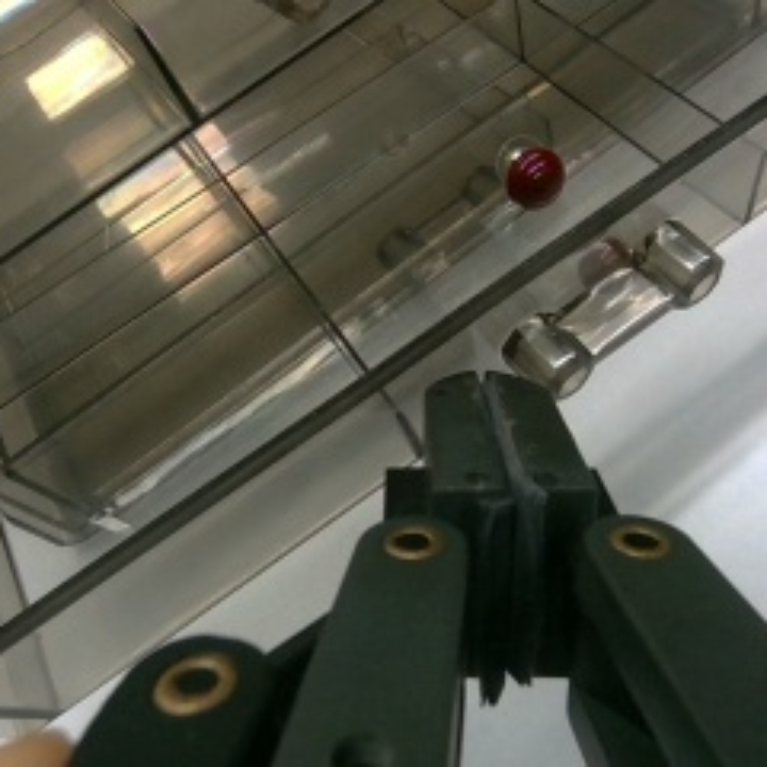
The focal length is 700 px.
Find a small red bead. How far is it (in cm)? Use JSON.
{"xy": [535, 177], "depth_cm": 17.6}
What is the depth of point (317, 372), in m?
0.17
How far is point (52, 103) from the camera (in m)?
0.10
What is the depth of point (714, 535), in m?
0.13
